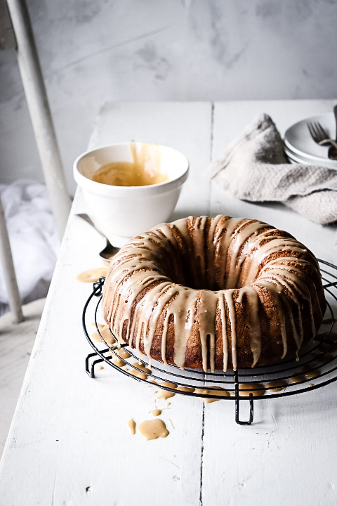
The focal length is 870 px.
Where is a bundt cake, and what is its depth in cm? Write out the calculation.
Pixel: (214, 294)
Endpoints: (104, 292), (324, 296)
Span in the image = sqrt((324 - 104)^2 + (296 - 292)^2) = 220 px
Physical span ≈ 22.9 cm
Depth = focal length * physical span / span in the image = 870 * 22.9 / 220 = 90.6 cm
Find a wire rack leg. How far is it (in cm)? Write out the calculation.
Pixel: (238, 404)
Endpoints: (235, 371), (247, 424)
Span in the image = sqrt((247 - 235)^2 + (424 - 371)^2) = 54 px
Physical span ≈ 5.4 cm
Depth = focal length * physical span / span in the image = 870 * 5.4 / 54 = 87.0 cm
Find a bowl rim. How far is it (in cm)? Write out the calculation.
Pixel: (129, 190)
Endpoints: (73, 174), (187, 176)
Span in the image = sqrt((187 - 73)^2 + (176 - 174)^2) = 114 px
Physical span ≈ 14.5 cm
Depth = focal length * physical span / span in the image = 870 * 14.5 / 114 = 110.7 cm
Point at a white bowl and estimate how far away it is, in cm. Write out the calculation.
Pixel: (130, 200)
Endpoints: (85, 197), (182, 185)
Span in the image = sqrt((182 - 85)^2 + (197 - 185)^2) = 98 px
Physical span ≈ 12.8 cm
Depth = focal length * physical span / span in the image = 870 * 12.8 / 98 = 113.6 cm
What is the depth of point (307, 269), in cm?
92.5
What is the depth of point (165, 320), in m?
0.885
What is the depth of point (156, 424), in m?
0.873
